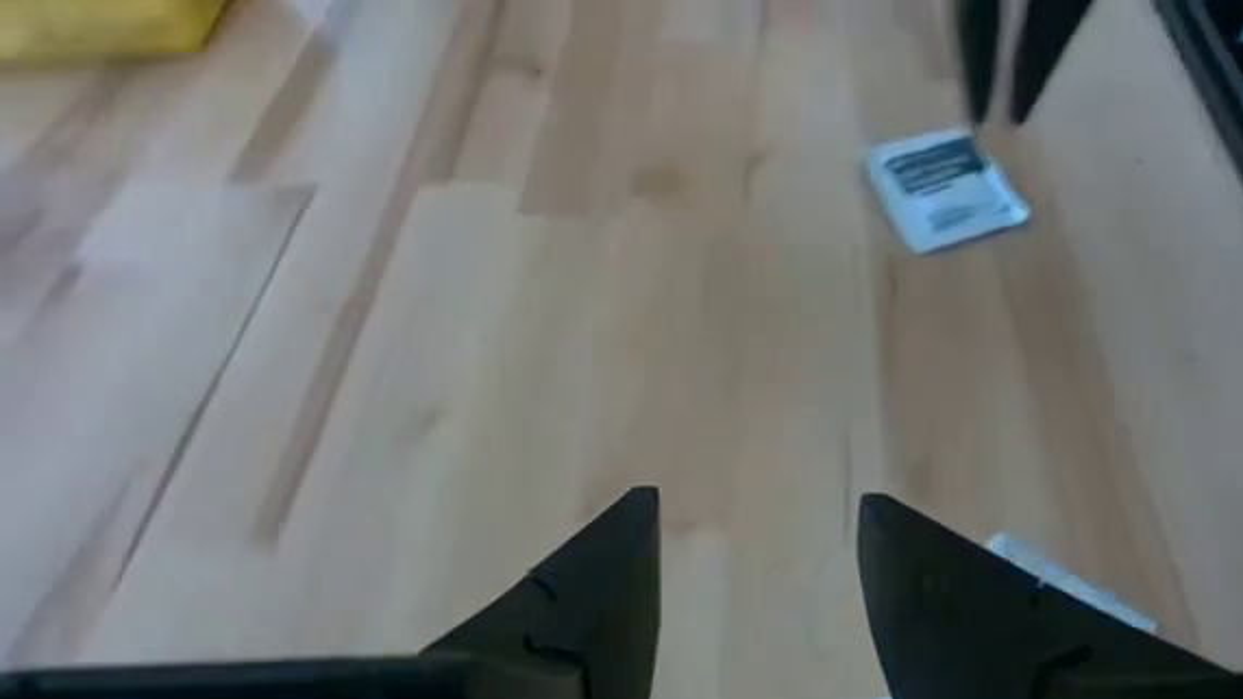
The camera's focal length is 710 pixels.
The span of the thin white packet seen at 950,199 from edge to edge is forty-six millimetres.
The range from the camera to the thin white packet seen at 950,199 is two hundred sixty-one millimetres.
